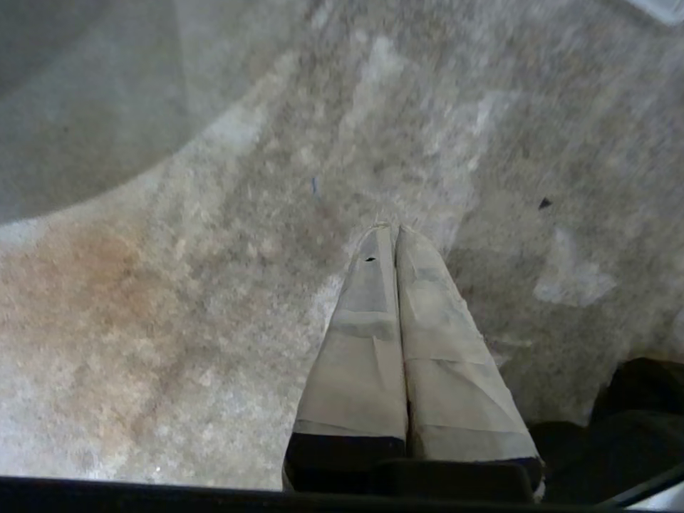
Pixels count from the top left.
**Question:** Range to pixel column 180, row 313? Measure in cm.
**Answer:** ~53.1 centimetres

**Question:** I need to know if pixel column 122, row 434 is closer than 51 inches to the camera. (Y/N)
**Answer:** Y

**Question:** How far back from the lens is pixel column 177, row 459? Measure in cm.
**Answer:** ~56.2 centimetres

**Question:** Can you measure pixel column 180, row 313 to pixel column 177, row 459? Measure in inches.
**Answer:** ~7.4 inches

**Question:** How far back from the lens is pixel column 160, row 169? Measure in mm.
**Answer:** ~505 millimetres

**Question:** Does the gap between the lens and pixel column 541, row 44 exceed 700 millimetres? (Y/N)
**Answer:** N

